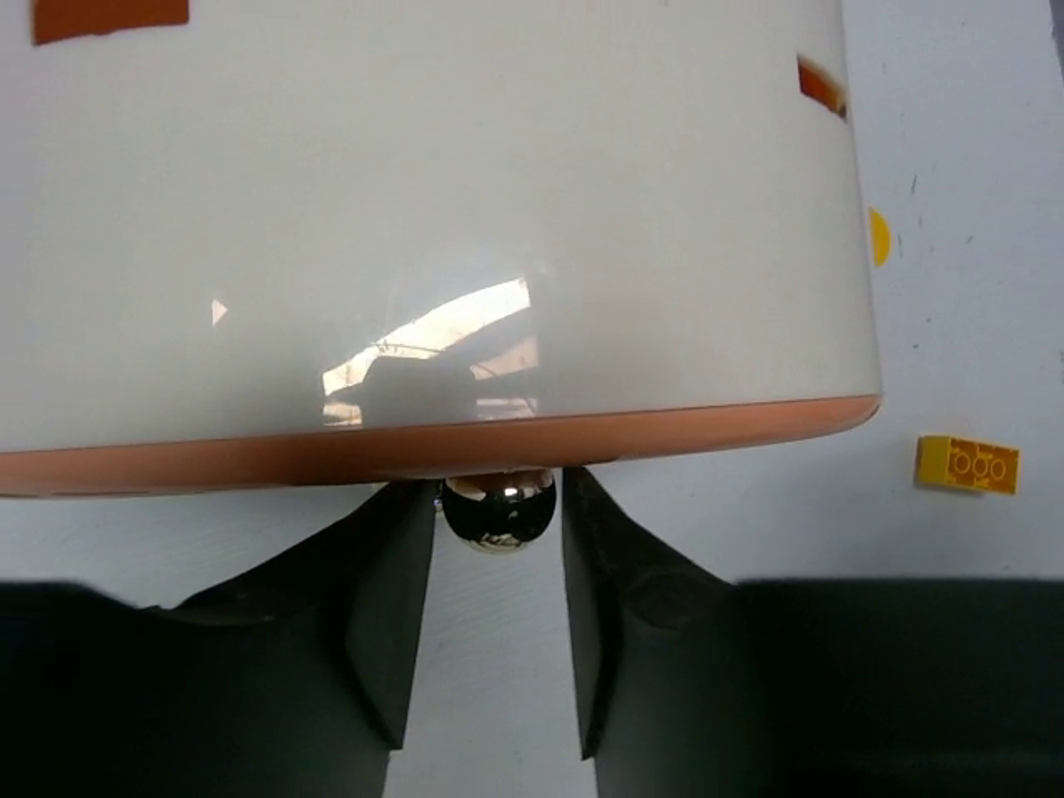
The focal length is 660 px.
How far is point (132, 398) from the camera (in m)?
0.084
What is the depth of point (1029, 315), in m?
0.471
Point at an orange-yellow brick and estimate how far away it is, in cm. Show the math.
Location: (948, 461)
Endpoints: (965, 487), (971, 441)
Apparent size = sqrt((971 - 965)^2 + (487 - 441)^2) = 46 px
True size: about 3.1 cm
Depth = focal length * true size / apparent size = 660 * 3.1 / 46 = 44.5 cm
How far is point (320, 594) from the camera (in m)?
0.075
